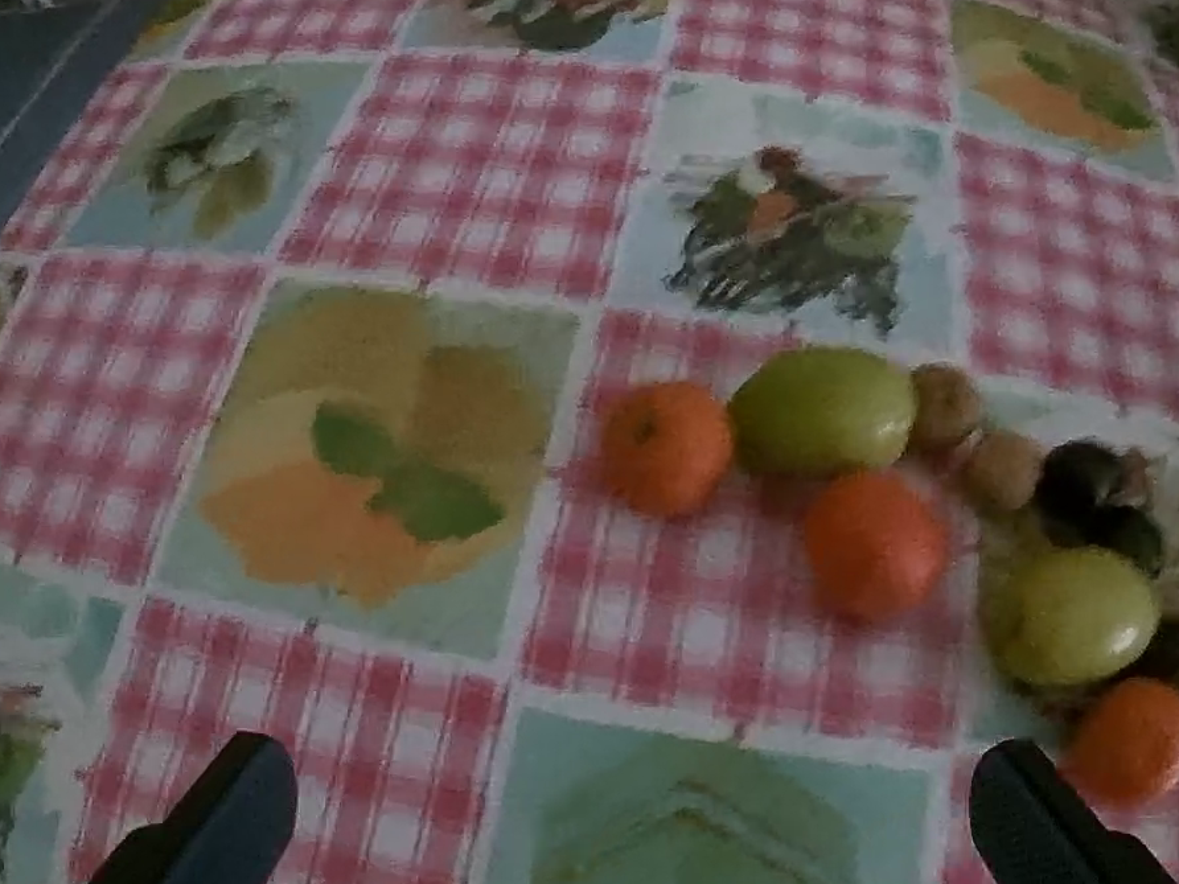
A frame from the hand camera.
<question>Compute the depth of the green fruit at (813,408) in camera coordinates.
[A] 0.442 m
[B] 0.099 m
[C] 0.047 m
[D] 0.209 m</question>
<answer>[D]</answer>
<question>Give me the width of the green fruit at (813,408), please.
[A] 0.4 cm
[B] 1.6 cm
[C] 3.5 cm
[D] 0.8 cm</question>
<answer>[C]</answer>
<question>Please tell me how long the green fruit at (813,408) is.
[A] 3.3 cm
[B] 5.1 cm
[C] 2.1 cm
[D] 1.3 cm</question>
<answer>[B]</answer>
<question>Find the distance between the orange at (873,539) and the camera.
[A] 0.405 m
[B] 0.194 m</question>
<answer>[B]</answer>
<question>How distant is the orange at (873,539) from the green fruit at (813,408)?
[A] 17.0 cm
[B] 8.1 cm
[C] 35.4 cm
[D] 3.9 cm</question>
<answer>[D]</answer>
